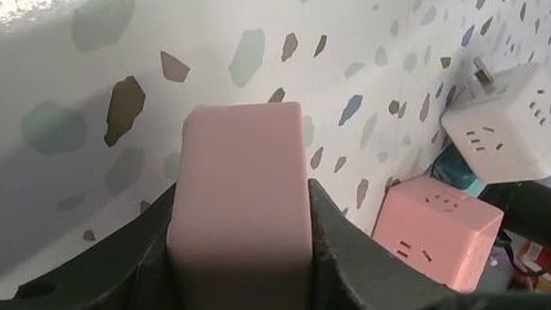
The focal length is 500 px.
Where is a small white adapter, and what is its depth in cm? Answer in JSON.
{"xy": [514, 129], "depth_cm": 30.6}
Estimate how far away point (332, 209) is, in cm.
11.3
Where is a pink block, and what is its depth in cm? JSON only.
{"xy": [439, 229], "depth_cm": 29.3}
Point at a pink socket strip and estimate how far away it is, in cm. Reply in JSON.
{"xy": [238, 242], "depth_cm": 9.3}
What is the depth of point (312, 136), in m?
0.225
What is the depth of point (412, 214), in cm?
30.4
